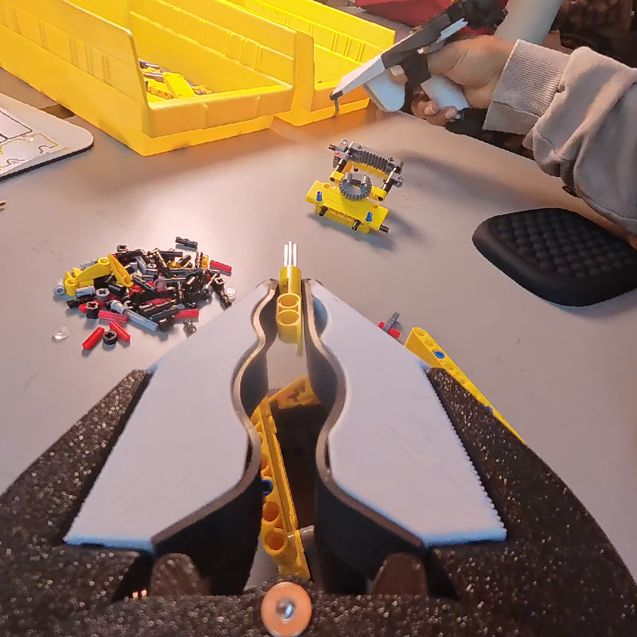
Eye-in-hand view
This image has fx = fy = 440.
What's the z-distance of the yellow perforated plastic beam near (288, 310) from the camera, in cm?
~12.9 cm

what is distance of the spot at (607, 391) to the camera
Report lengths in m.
~0.319 m

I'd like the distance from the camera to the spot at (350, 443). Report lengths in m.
~0.079 m

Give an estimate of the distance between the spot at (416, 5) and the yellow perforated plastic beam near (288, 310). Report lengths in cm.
~109.8 cm

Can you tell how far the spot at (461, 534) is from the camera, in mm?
~65 mm

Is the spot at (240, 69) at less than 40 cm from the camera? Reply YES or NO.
NO

